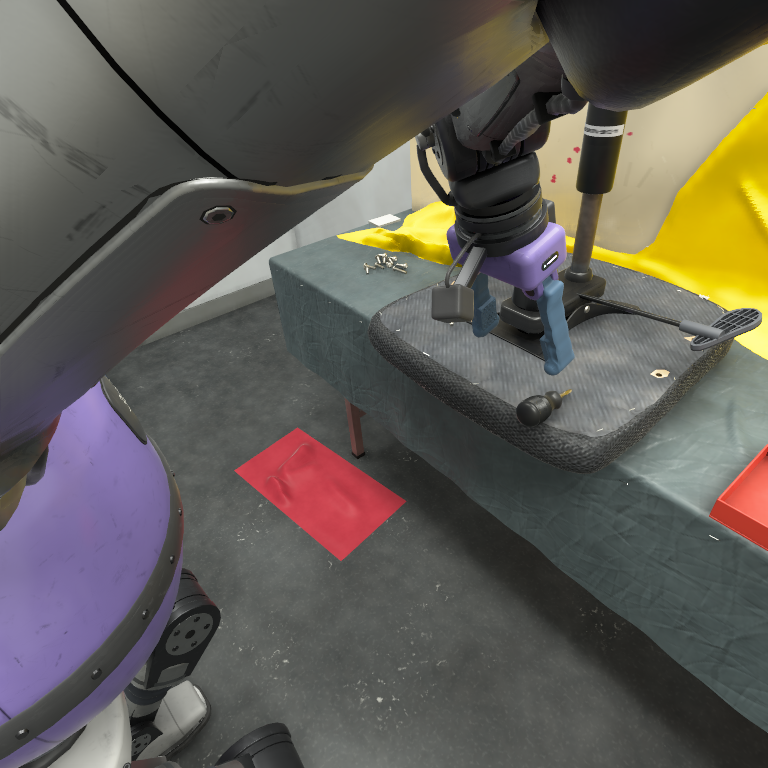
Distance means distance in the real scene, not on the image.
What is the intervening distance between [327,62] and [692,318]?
0.884 meters

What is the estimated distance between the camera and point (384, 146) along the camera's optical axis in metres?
0.075

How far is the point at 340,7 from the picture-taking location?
0.136ft

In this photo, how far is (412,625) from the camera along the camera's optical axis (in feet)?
4.104

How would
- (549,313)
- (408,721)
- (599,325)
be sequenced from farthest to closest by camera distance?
(408,721) → (599,325) → (549,313)

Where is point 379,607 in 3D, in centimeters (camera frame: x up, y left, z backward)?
(-56.0, 1.1, -129.3)

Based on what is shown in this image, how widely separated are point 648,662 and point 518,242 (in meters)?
1.170

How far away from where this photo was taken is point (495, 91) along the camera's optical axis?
210 mm

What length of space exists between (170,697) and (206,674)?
0.101 meters

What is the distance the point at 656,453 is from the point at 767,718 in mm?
336

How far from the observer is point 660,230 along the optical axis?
0.939 metres

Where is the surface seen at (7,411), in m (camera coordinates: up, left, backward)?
(-0.005, 0.072, -0.099)

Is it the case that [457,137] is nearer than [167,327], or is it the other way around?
[457,137]

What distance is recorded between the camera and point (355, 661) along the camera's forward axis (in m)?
1.193

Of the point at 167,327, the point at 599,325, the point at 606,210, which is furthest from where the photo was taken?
the point at 167,327

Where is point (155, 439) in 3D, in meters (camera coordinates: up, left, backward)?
(-0.199, 0.820, -1.852)

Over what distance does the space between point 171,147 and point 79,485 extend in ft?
1.388

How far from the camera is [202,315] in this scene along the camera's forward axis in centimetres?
249.0

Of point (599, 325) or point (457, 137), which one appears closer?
point (457, 137)

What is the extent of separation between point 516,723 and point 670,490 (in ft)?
2.455

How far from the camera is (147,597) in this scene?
1.466 feet

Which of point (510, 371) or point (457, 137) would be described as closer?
point (457, 137)

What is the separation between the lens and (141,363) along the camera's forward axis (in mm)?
2255
